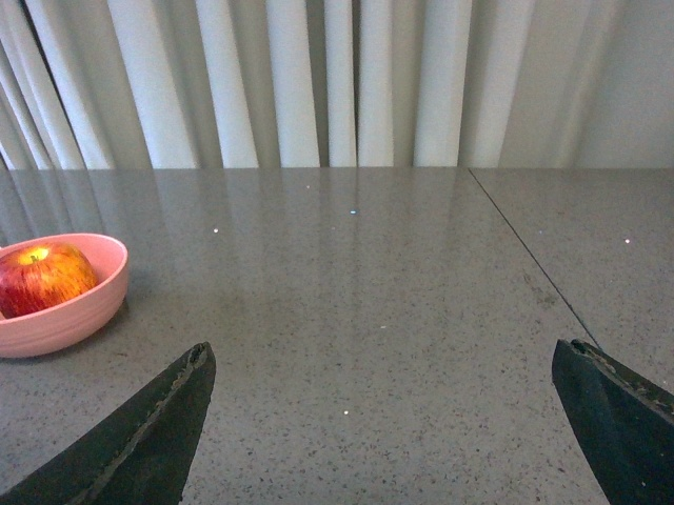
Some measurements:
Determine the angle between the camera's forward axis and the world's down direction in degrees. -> 60
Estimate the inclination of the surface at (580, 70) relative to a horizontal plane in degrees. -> 86
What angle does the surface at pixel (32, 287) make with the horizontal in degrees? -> 49
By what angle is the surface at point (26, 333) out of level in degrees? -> 72
